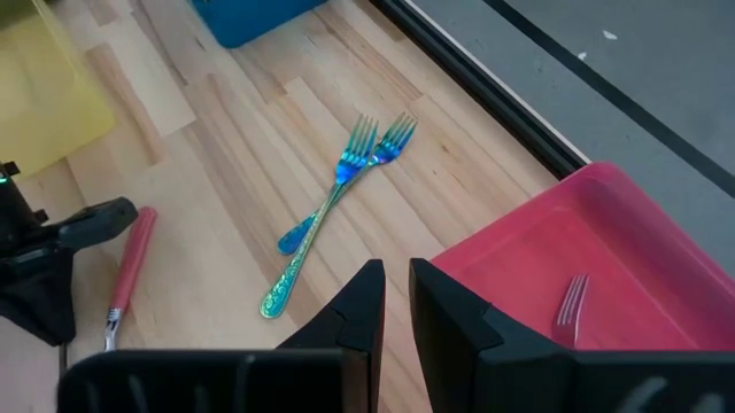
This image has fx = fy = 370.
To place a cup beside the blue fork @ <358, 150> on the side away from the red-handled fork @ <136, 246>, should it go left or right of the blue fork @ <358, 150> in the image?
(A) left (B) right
B
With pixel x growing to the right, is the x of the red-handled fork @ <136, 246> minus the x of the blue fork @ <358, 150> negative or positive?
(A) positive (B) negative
B
